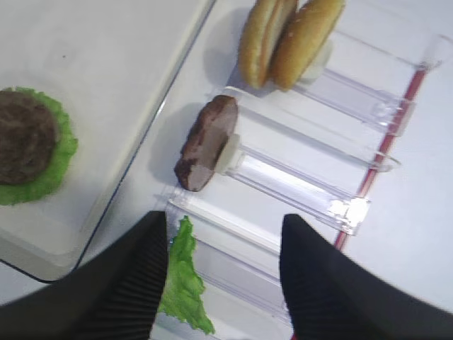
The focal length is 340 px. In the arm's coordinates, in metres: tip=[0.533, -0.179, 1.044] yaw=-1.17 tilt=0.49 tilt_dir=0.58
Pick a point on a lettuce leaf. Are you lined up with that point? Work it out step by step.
Lettuce leaf: pixel (181, 302)
Where the gripper would land: (247, 206)
Gap right in the image: about -0.051 m
Gap up in the image: about -0.075 m
Image right, in the arm's axes = (cos(yaw), sin(yaw)) = (cos(-1.17), sin(-1.17)) = (0.390, -0.921)
Image up, in the arm's axes = (-sin(yaw), cos(yaw)) = (0.921, 0.390)
Move = gap right * image right + gap up * image up = -0.051 * (0.390, -0.921) + (-0.075) * (0.921, 0.390) = (-0.089, 0.018) m
Goal = tip + move = (0.533, -0.179) + (-0.089, 0.018) = (0.444, -0.161) m
Length of the move = sqrt((-0.089)^2 + 0.018^2) = 0.091 m
Lined up (within 0.02 m)? 0.091 >= 0.02, so no
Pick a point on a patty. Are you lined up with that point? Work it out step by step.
Patty: pixel (29, 131)
Where the gripper would land: (247, 206)
Gap right in the image: about -0.202 m
Gap up in the image: about 0.069 m
Image right, in the arm's axes = (cos(yaw), sin(yaw)) = (cos(-1.17), sin(-1.17)) = (0.390, -0.921)
Image up, in the arm's axes = (-sin(yaw), cos(yaw)) = (0.921, 0.390)
Move = gap right * image right + gap up * image up = -0.202 * (0.390, -0.921) + 0.069 * (0.921, 0.390) = (-0.015, 0.213) m
Goal = tip + move = (0.533, -0.179) + (-0.015, 0.213) = (0.518, 0.034) m
Length of the move = sqrt((-0.015)^2 + 0.213^2) = 0.214 m
Lined up (within 0.02 m)? 0.214 >= 0.02, so no
